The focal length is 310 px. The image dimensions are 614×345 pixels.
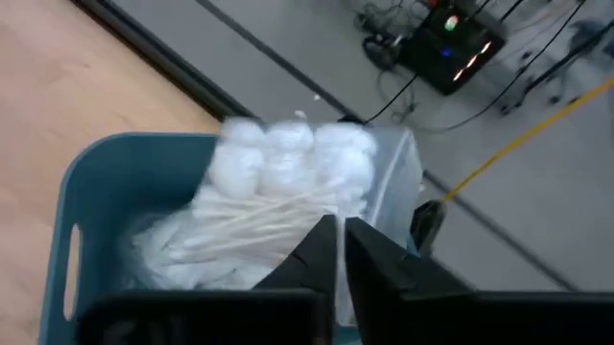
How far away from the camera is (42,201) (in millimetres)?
222

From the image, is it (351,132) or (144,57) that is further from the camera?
(144,57)

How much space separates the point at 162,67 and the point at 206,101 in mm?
57

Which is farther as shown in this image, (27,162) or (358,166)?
(27,162)

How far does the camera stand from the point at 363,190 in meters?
0.14

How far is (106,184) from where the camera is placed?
0.19 meters

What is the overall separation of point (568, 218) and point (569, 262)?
0.35 meters

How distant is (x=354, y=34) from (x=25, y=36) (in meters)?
2.11

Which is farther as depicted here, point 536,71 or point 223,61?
point 536,71

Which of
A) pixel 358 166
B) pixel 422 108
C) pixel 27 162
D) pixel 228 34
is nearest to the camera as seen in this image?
pixel 358 166

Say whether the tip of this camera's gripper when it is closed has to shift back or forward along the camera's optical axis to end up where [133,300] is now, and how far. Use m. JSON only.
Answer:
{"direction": "back", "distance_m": 0.075}

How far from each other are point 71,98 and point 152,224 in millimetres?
142

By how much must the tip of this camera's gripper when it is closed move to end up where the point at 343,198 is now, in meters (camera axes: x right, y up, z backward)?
(0.005, 0.008, -0.030)

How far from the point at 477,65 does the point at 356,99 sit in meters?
0.85

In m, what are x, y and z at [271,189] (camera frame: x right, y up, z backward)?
(-0.017, -0.007, -0.144)

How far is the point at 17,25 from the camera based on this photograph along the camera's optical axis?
28.4 centimetres

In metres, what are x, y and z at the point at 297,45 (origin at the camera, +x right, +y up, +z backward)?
(-0.064, 0.769, -1.844)

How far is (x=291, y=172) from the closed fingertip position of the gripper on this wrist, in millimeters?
45

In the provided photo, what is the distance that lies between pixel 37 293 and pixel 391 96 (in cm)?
193.6

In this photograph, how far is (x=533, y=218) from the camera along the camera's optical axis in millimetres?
1792

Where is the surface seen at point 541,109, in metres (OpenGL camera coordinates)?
(1.923, 0.536, -2.536)

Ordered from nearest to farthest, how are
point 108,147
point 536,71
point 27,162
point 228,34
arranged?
point 108,147 < point 27,162 < point 228,34 < point 536,71

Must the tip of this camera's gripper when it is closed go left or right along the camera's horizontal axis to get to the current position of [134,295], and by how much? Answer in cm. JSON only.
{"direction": "left", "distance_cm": 3.1}

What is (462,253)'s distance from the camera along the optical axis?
1463 millimetres

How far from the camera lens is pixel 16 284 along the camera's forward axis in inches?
7.67

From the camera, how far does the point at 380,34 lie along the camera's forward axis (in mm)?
2182

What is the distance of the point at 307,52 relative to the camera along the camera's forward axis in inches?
72.63
